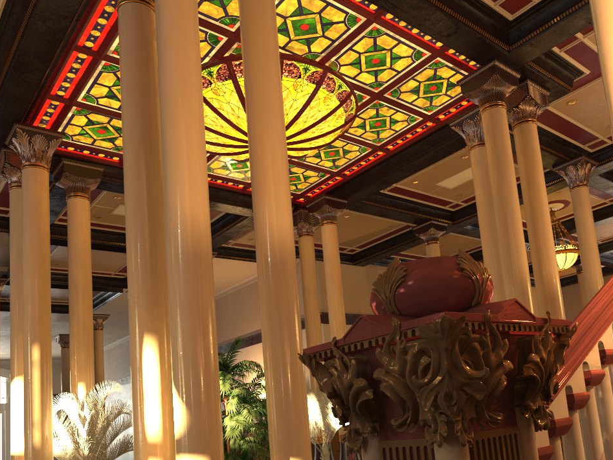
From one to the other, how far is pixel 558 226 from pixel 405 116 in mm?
7207

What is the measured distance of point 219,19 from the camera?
24.7 feet

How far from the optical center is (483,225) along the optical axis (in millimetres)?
8896

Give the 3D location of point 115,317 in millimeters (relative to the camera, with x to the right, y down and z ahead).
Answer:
(-7814, 3652, 23797)

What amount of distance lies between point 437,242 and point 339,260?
347 cm

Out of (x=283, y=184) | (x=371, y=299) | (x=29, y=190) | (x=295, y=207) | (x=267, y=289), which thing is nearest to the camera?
(x=371, y=299)

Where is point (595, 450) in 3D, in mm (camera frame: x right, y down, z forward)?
(920, 683, 1612)

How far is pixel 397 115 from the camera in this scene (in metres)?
9.89

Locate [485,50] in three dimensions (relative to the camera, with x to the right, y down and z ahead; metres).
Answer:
(2.38, -2.38, 7.90)

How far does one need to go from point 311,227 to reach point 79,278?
16.8 feet

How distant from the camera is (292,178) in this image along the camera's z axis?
12.0 m

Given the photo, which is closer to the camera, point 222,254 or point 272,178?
point 272,178

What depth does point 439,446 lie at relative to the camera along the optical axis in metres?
1.02

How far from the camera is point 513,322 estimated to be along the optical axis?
3.69 ft

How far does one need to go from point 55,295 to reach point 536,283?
16190mm

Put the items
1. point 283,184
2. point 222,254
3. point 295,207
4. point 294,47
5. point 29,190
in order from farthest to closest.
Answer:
point 222,254, point 295,207, point 29,190, point 294,47, point 283,184

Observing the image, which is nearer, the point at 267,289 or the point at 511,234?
the point at 267,289

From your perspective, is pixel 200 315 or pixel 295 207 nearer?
pixel 200 315

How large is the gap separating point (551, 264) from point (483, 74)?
2854mm

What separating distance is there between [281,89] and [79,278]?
18.4 feet

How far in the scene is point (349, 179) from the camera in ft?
39.6

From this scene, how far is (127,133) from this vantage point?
5544 mm

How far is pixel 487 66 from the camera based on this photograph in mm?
8141
